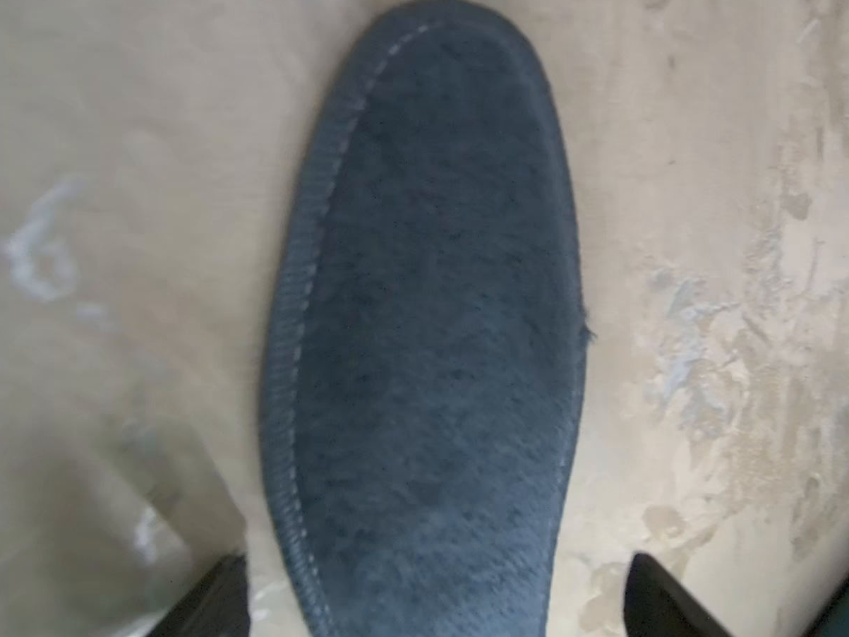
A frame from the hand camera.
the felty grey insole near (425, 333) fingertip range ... 5 centimeters
